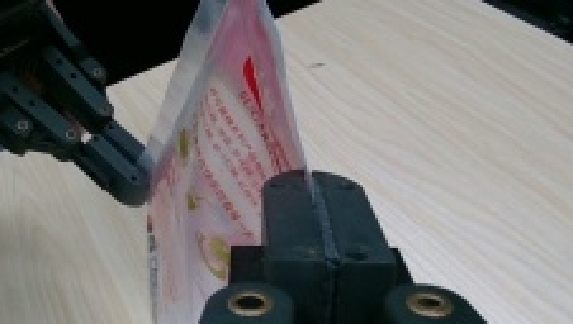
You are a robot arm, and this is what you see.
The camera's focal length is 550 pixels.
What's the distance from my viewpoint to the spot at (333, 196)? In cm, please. 10.5 cm
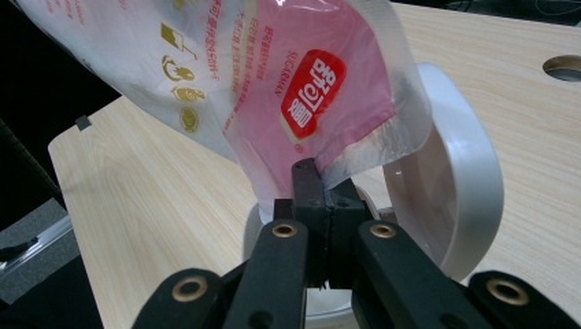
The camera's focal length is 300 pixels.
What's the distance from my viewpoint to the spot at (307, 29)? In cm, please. 9.0 cm
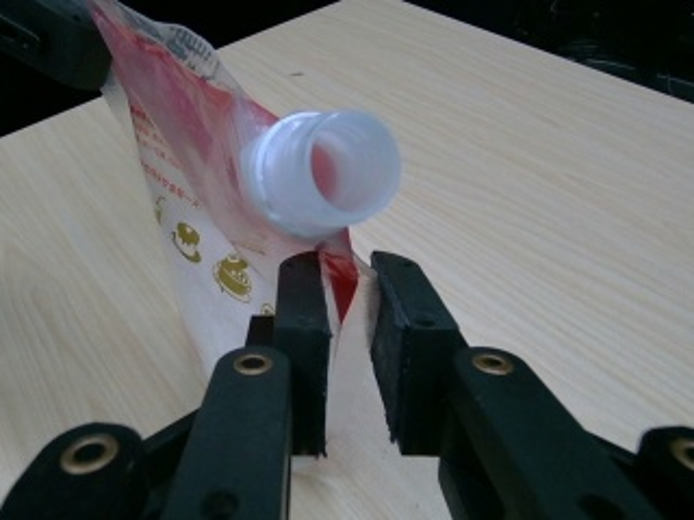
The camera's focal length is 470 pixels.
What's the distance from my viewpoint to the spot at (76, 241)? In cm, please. 32.5 cm
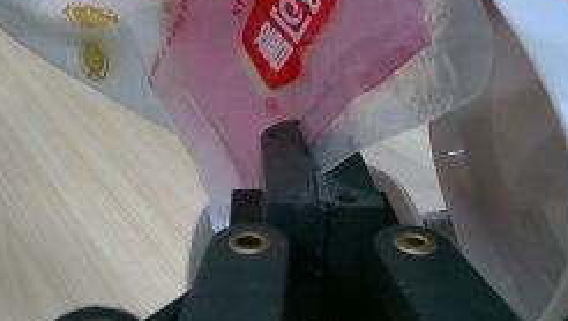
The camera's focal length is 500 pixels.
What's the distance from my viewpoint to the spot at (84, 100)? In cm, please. 38.9 cm
